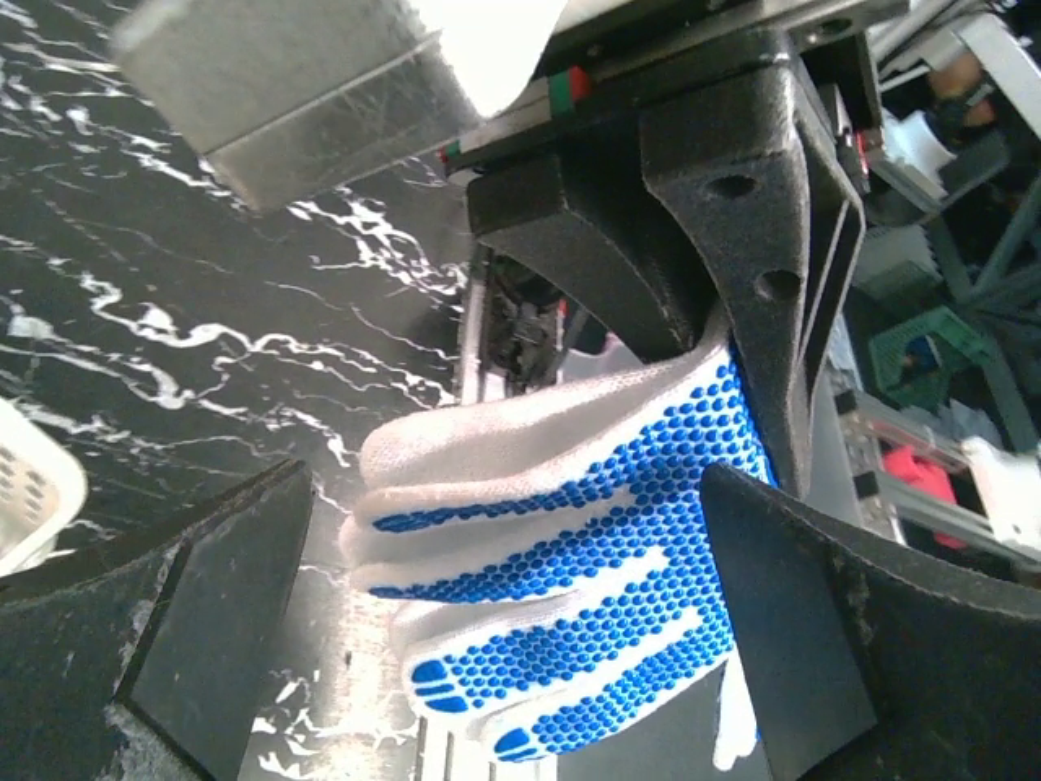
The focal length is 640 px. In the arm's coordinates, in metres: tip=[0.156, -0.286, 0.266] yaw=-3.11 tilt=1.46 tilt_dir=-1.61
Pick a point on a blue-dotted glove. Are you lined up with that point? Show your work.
Blue-dotted glove: pixel (537, 521)
Where the gripper would land if it went straight down: (504, 476)
Offset right in the image ≈ 0.010 m
Offset up in the image ≈ -0.008 m
Image right, in the arm's axes = (cos(yaw), sin(yaw)) = (cos(-3.11), sin(-3.11)) = (-1.000, -0.032)
Image up, in the arm's axes = (-sin(yaw), cos(yaw)) = (0.032, -1.000)
Move = offset right * image right + offset up * image up = 0.010 * (-1.000, -0.032) + (-0.008) * (0.032, -1.000) = (-0.010, 0.008) m
Target = tip + move = (0.156, -0.286) + (-0.010, 0.008) = (0.146, -0.278) m
Length of the move = sqrt((-0.010)^2 + 0.008^2) = 0.013 m
Lined up (within 0.02 m)? 0.013 < 0.02, so yes
